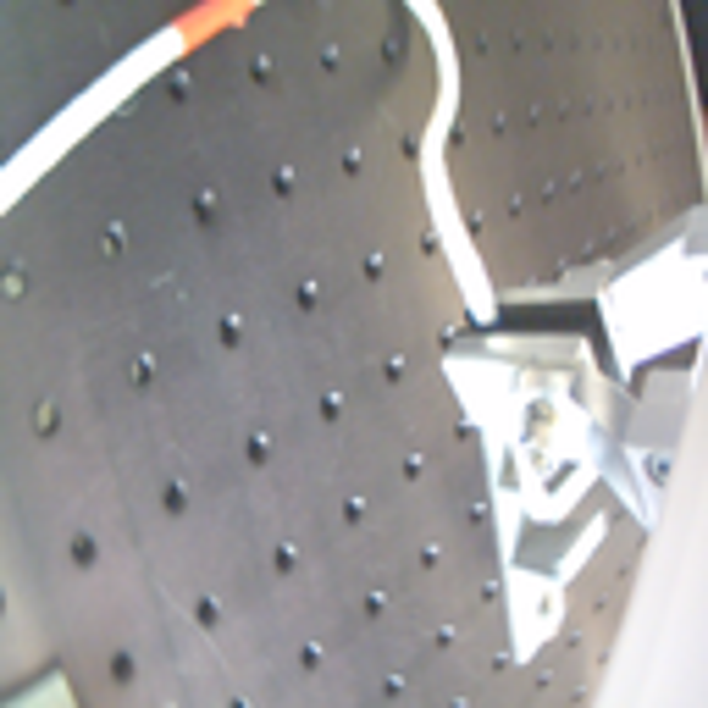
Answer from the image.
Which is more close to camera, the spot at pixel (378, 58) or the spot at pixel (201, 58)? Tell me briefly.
The closer one is the spot at pixel (201, 58).
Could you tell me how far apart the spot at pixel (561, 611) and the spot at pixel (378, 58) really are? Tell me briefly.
Around 181 millimetres.
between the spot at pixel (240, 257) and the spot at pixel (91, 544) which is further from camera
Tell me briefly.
The spot at pixel (240, 257), I'd say.
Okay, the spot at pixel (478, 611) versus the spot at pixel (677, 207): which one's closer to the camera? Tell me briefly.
The spot at pixel (478, 611), it seems.
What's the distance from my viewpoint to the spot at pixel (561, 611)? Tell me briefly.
The camera is 232 millimetres from the spot at pixel (561, 611).
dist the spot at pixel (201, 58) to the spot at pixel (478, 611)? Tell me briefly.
Best guess: 164 millimetres.
